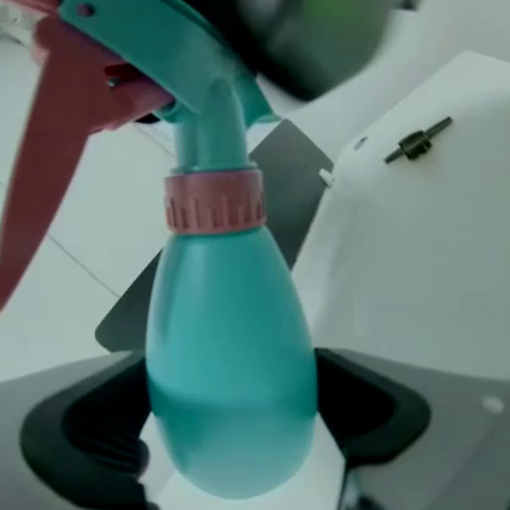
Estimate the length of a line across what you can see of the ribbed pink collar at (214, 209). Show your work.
Physical size ≈ 2.3 cm
Edges: (211, 171), (216, 233)
Apparent size = √((216 - 211)² + (233 - 171)²) = 62 px
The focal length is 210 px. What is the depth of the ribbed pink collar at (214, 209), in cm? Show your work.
Depth = focal length · physical size / apparent size = 210 · 2.3 / 62 = 7.8 cm
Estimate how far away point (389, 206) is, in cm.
31.6
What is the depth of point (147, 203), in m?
0.663
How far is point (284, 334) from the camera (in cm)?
8.3
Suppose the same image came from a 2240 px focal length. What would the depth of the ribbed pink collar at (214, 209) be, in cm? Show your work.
Depth = focal length · physical size / apparent size = 2240 · 2.3 / 62 = 83.1 cm
